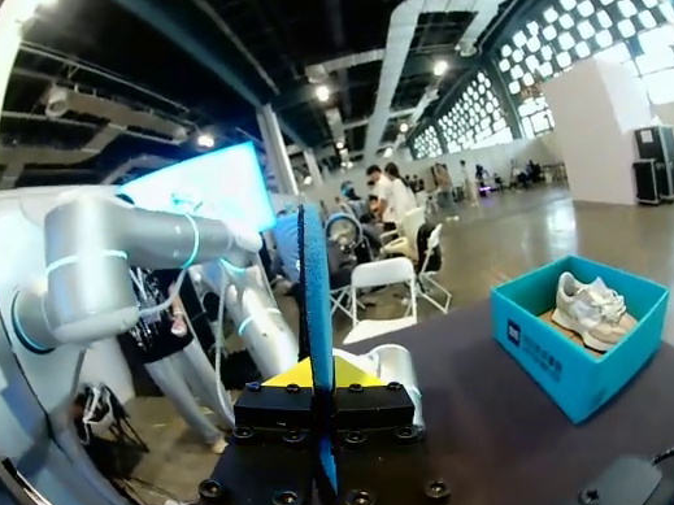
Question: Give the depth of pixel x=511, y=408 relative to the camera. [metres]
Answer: roughly 0.373 m

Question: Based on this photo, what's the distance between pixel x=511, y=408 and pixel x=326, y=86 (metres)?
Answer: roughly 7.318 m

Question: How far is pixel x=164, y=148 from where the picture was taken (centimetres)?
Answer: roughly 528.6 cm

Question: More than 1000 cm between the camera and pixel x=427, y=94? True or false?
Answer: false

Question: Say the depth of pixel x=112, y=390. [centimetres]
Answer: roughly 189.3 cm

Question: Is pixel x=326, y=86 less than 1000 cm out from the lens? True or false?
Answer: true

